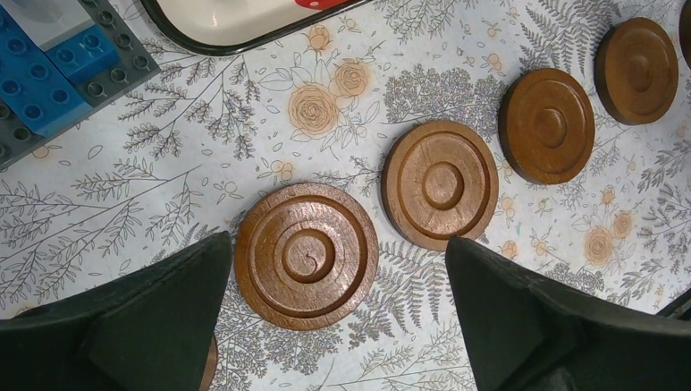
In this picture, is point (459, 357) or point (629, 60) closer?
point (459, 357)

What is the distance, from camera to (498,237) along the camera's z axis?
13.92 inches

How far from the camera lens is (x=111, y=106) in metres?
0.25

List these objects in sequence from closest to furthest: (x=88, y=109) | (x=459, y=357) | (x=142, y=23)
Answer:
1. (x=88, y=109)
2. (x=142, y=23)
3. (x=459, y=357)

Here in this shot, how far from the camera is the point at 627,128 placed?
16.09 inches

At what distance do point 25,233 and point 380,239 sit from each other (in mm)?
241

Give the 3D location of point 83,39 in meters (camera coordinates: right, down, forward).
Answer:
(-0.149, -0.089, 0.216)

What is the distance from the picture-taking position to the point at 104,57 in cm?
22.5

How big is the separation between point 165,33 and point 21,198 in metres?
0.14

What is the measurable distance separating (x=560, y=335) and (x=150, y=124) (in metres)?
0.26

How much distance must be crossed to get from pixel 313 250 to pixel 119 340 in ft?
0.72

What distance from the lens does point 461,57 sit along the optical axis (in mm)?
338

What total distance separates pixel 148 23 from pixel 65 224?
0.14m

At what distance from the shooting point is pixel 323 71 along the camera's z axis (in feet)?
0.97

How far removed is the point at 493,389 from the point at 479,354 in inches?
0.46

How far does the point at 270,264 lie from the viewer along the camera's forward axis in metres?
0.28

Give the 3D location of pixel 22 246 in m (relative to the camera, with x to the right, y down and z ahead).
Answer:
(-0.200, 0.032, 0.234)

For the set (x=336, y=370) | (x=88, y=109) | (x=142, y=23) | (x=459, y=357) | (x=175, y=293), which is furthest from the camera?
(x=459, y=357)

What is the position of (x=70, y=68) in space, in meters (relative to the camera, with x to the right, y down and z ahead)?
(-0.157, -0.073, 0.217)

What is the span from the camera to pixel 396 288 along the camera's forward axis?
1.049 ft

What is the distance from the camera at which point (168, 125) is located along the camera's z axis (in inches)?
10.28

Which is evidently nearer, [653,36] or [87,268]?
[87,268]

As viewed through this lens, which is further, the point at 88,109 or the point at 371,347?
the point at 371,347
